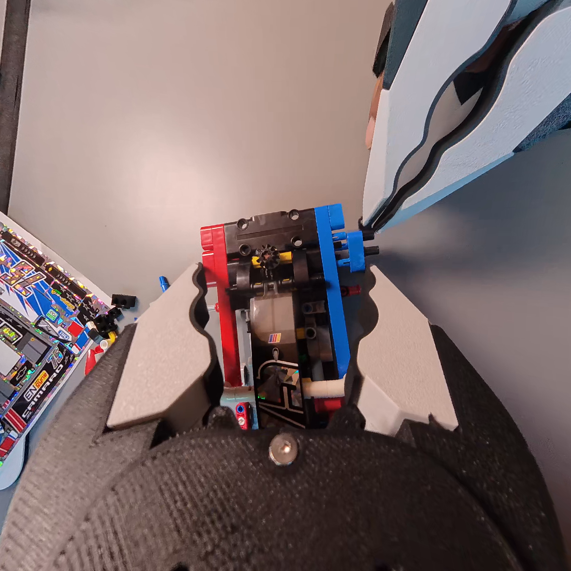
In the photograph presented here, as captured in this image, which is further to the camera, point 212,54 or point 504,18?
point 212,54

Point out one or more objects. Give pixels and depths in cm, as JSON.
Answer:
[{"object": "toothed black gear", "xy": [268, 255], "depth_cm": 13.5}, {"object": "chassis", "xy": [278, 309], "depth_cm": 12.5}, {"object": "glossy red side beam", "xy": [224, 309], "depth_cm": 14.6}]

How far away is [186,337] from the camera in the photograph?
0.08m

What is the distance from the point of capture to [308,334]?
5.51 inches

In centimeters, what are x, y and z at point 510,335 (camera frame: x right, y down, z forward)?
(15.1, 3.4, 16.1)

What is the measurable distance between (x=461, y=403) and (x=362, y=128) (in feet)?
0.65

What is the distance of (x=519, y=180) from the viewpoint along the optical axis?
6.52 inches

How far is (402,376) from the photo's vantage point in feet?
0.23

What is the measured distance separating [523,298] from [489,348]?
0.04 metres

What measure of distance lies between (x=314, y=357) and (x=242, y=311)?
0.06 meters

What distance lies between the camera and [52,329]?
0.715 feet

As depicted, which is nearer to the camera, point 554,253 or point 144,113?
point 554,253

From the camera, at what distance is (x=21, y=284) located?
0.22 m

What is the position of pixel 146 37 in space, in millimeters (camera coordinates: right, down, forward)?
(-131, -232, 225)

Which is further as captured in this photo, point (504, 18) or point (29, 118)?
point (29, 118)

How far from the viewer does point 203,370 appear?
71 mm

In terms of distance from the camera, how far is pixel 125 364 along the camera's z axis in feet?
0.24

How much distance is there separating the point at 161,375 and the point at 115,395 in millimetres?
11
